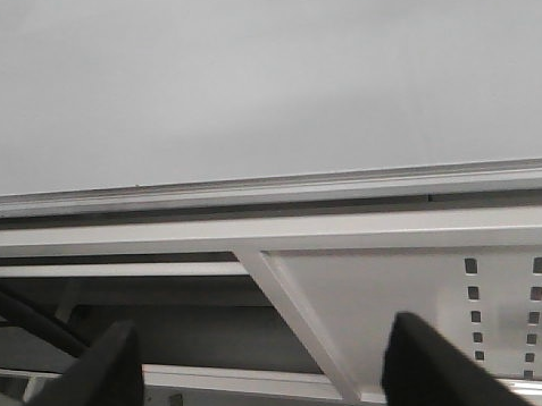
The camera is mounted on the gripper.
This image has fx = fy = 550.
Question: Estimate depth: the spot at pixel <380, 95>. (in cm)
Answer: That's 24.9 centimeters.

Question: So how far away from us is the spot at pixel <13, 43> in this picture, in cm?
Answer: About 25.5 centimeters from the camera.

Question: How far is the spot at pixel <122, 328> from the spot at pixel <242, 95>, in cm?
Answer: 17.3 centimeters

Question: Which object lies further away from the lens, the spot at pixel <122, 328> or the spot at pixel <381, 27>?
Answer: Looks like the spot at pixel <381, 27>.

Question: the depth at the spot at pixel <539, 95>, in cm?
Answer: Roughly 23.8 centimeters.

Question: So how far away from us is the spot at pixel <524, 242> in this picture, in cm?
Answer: It's roughly 31.2 centimeters from the lens.

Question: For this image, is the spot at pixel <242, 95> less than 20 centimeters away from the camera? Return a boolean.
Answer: false

